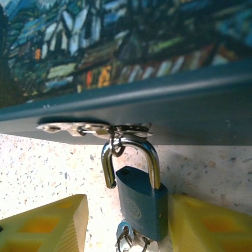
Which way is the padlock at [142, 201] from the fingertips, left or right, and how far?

0.5 centimetres right

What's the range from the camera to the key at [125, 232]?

10.6 centimetres

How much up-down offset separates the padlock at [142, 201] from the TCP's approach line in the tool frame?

1.3 centimetres up

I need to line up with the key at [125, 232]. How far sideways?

0.1 centimetres left

